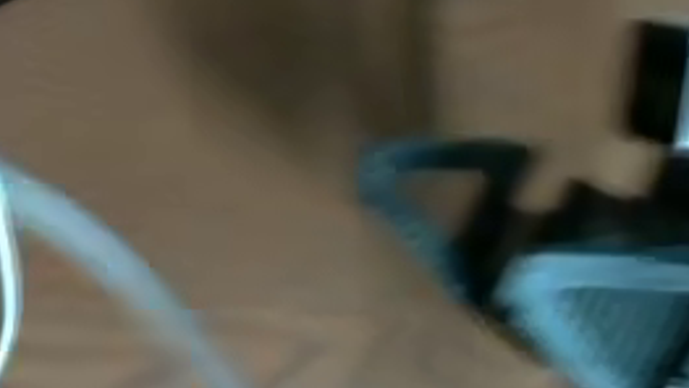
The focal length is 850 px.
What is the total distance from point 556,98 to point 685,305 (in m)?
0.669

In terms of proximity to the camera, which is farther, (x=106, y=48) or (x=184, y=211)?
(x=184, y=211)

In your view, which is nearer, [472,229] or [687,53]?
[687,53]

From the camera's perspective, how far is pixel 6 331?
260 mm

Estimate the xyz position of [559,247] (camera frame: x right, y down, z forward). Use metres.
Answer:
(0.054, 0.014, 0.213)

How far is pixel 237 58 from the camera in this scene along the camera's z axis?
14.41 inches

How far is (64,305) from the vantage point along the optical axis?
0.921 ft

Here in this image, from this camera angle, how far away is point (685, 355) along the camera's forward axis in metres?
0.226

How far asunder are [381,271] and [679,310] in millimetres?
288

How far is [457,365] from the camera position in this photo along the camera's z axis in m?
0.628

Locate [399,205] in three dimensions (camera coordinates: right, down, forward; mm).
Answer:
(21, 5, 327)

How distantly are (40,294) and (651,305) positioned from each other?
18.6 cm

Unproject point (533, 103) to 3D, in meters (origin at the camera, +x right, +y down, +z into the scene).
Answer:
(0.174, -0.081, 0.789)

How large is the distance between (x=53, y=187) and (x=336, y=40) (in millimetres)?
205

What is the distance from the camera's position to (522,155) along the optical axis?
33.4 centimetres

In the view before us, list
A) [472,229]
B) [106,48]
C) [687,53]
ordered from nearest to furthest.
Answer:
[687,53] → [106,48] → [472,229]

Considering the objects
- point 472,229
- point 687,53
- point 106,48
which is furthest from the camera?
point 472,229

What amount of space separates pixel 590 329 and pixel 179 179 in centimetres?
17.7

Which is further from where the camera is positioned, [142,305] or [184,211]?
[184,211]

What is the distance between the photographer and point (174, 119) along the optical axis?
33.1 cm

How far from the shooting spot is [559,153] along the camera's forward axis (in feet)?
2.882

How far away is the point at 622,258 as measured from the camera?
216mm

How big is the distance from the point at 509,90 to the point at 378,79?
0.258m
